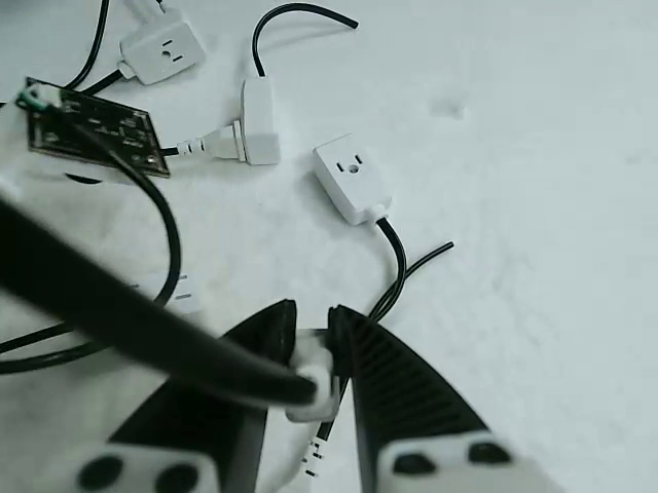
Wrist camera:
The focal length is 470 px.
Input: What distance separates the point at 542,110 from the camera?
Output: about 12.3 inches
Input: What distance separates the point at 511,303 from the camera?
Output: about 9.6 inches
Input: What distance separates the point at 139,220 from the camera?
Output: about 10.4 inches
Input: What distance separates the point at 58,229 from the camera?
Output: about 10.3 inches
Input: What distance separates the point at 495,128 from the camera?
Output: about 12.0 inches
Input: What distance separates the point at 570,471 from the camera?
Output: about 8.1 inches
Input: What depth would a depth sensor at the camera report for the point at 216,204?
Output: about 10.7 inches
Input: Could you work out the distance between the point at 511,303 and the point at 495,128?
Output: about 4.8 inches
